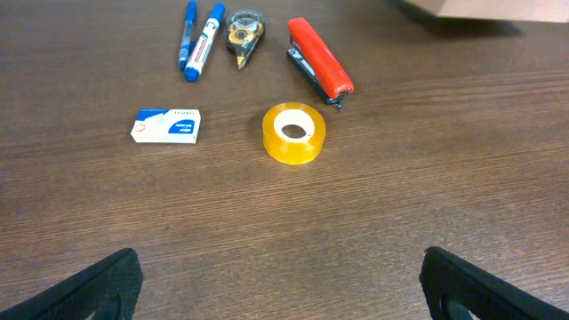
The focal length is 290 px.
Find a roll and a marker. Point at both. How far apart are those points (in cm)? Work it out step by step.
Roll: pixel (293, 150), depth ≈ 23.5 cm
Marker: pixel (196, 62), depth ≈ 29.3 cm
Gap in the image plane ≈ 13.3 cm
Depth gap = 29.3 - 23.5 = 5.8 cm
Total distance = √(gap in the image plane² + depth gap²) = √(13.3² + 5.8²) = 14.5 cm
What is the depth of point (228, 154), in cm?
24.8
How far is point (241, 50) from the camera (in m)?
0.31
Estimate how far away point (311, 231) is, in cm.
21.2
